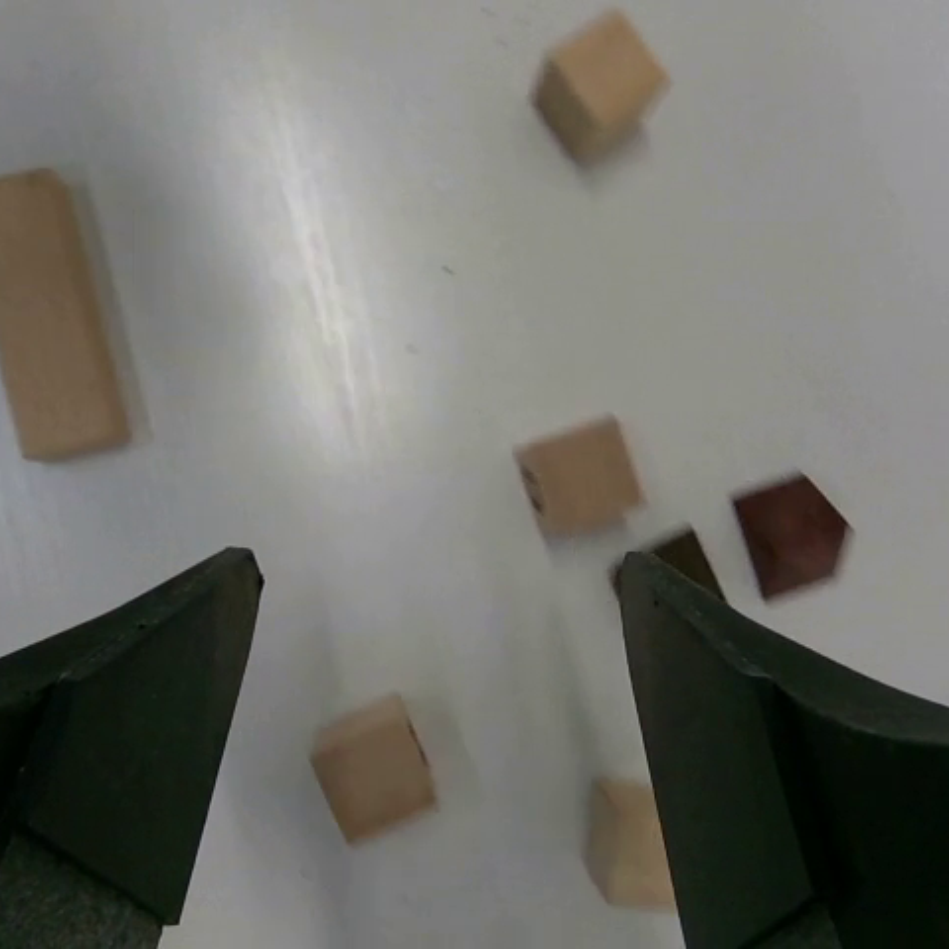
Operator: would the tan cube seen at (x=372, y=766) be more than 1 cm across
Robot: Yes
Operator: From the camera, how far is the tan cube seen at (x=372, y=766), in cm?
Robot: 23.3 cm
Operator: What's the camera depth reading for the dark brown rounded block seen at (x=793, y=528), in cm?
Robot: 26.7 cm
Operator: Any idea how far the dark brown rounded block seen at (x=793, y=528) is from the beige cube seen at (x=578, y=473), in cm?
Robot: 8.4 cm
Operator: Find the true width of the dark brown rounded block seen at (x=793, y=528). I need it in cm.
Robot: 3.3 cm
